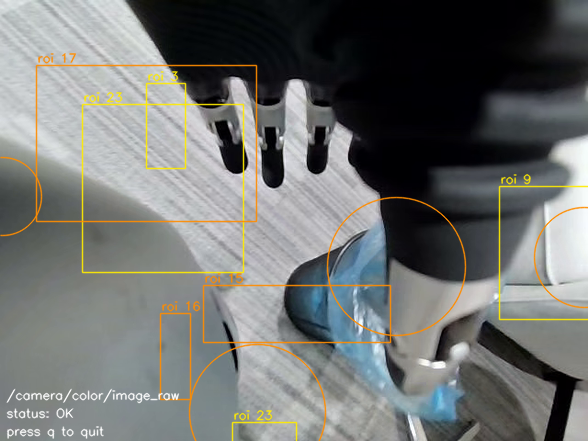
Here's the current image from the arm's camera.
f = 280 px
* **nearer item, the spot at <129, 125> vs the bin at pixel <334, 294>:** The bin at pixel <334, 294>
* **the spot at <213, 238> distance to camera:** 54.2cm
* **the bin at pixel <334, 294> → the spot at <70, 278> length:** 29.6cm
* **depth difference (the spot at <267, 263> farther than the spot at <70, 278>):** 46.2cm
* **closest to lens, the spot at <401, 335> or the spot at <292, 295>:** The spot at <401, 335>
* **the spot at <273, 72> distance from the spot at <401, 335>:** 7.7cm
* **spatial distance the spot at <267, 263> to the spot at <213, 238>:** 12.1cm
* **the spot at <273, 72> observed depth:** 6.8cm
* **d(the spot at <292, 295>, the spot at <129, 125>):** 44.8cm
